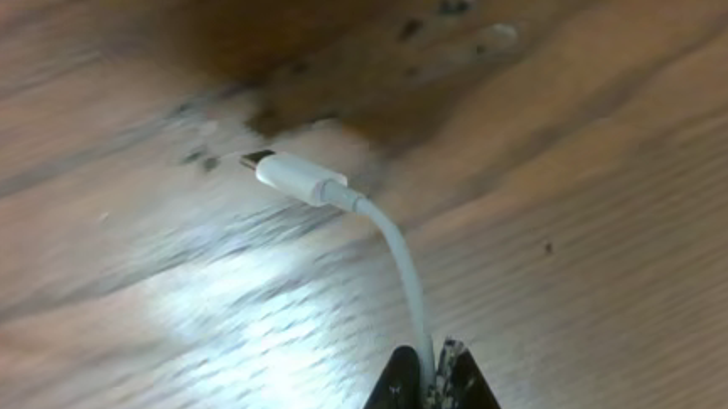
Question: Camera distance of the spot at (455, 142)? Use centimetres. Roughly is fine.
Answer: Its depth is about 13 cm.

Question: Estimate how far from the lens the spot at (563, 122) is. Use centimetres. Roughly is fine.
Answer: Approximately 13 cm.

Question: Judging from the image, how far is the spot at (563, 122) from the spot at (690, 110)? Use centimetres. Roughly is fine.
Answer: Estimated: 4 cm.

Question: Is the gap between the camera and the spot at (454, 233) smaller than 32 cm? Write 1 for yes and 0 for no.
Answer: 1

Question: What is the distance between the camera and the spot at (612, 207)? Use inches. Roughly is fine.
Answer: It's about 6 in away.

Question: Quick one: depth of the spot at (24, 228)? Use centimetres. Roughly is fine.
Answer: I'd estimate 13 cm.

